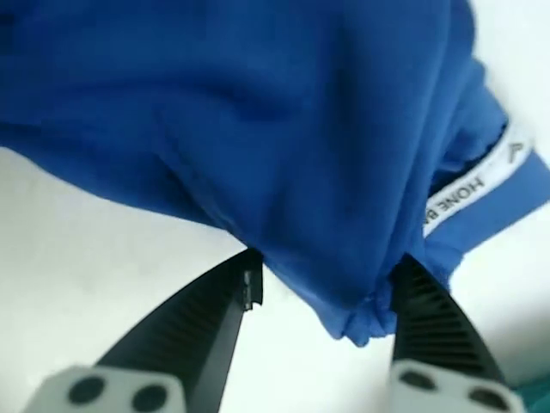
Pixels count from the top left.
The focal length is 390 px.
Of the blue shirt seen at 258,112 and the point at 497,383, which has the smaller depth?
the point at 497,383
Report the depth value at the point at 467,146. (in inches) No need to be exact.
4 in
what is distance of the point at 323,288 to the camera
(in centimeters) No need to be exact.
12 cm
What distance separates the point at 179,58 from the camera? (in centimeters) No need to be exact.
11 cm
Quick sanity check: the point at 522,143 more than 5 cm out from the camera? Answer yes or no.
yes
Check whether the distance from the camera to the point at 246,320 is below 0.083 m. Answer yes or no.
no
